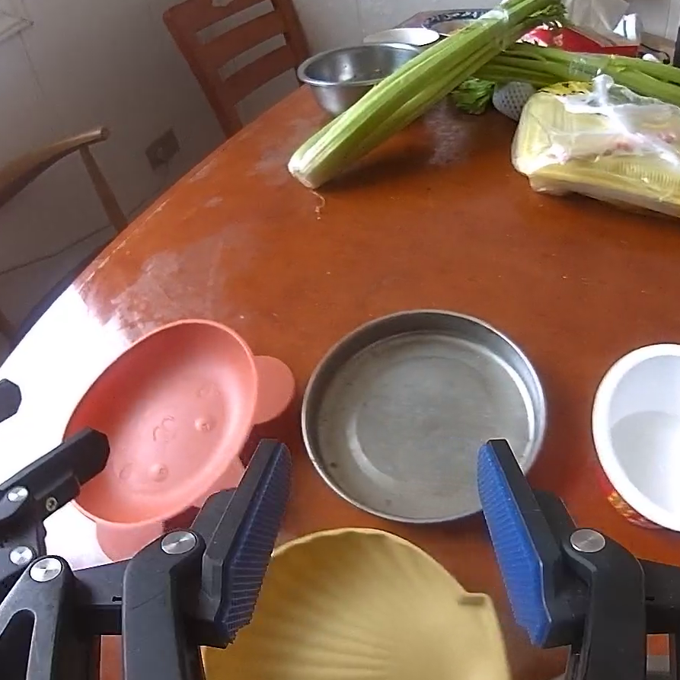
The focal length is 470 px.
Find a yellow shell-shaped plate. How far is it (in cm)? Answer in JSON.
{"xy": [352, 662], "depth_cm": 18.1}
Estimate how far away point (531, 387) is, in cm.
26.6
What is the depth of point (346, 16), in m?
1.072
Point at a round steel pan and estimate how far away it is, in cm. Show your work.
Pixel: (424, 410)
Opposite edges: (337, 493), (505, 336)
Size in the image = √((505 - 337)² + (493 - 336)²) = 230 px
Real size ≈ 13.7 cm
Depth = focal length × real size / size in the image = 470 × 13.7 / 230 = 28.0 cm
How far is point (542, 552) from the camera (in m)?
0.074
